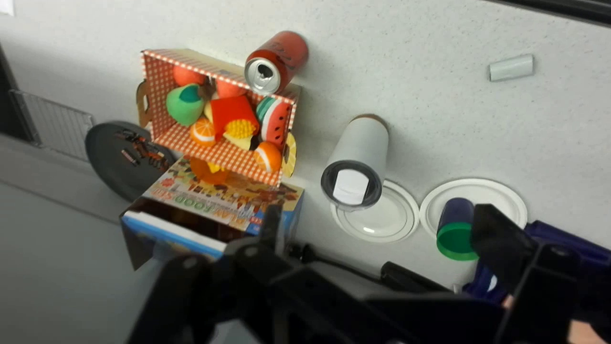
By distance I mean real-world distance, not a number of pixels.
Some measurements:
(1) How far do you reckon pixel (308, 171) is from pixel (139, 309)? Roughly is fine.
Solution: 46 cm
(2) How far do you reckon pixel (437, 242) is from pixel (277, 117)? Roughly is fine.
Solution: 35 cm
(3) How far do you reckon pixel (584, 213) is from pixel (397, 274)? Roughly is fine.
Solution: 37 cm
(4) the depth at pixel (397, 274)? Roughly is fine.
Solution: 79 cm
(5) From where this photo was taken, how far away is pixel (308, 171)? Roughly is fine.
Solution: 72 cm
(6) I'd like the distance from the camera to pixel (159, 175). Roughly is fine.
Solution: 85 cm
